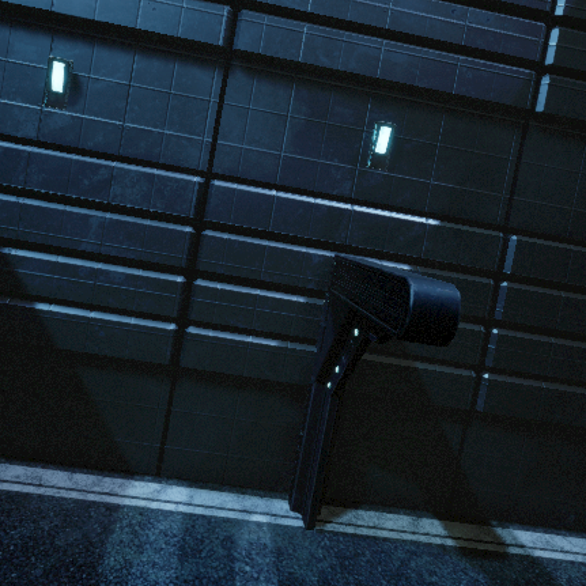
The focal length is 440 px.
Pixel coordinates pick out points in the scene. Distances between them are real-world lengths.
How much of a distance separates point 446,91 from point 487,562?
28.4 feet

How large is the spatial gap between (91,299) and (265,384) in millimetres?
3706

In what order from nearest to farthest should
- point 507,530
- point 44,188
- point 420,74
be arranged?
point 44,188, point 420,74, point 507,530

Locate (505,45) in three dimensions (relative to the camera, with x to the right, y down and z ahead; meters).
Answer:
(4.02, -4.76, 8.20)

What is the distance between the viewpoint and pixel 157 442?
8694 mm

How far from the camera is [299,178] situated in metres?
8.24

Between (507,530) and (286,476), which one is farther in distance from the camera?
(507,530)

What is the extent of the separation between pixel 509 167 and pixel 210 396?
293 inches

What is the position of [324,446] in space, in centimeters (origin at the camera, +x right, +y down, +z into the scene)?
(51, 268, 820)

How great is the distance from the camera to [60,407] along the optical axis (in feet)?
27.2

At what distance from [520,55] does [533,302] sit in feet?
15.8

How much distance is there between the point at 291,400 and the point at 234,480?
1.96 meters

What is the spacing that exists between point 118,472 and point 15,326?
3.46 m

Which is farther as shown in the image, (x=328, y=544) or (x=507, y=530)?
(x=507, y=530)

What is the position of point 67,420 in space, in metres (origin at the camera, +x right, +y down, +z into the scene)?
(-4.37, 2.42, 8.35)

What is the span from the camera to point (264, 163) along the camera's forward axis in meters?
8.10

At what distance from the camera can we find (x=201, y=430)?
879cm

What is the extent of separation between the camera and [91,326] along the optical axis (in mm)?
7920

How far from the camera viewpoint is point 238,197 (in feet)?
26.0

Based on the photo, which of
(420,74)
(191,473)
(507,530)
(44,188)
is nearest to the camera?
(44,188)

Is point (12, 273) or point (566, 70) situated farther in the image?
point (566, 70)

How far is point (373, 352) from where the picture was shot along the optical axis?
9.05m

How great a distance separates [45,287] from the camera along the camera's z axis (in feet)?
25.2
